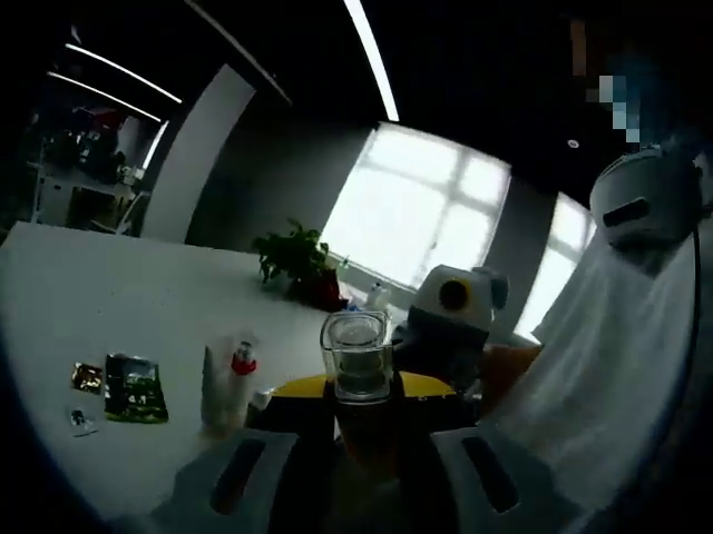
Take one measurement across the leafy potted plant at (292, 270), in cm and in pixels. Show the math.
True size ~ 31.4 cm
Edge pixels: (263, 279), (325, 261)
Size in the image = sqrt((325 - 263)**2 + (279 - 261)**2) = 65 px
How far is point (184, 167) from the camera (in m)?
2.027
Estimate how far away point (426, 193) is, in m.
2.472
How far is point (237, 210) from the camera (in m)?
2.917
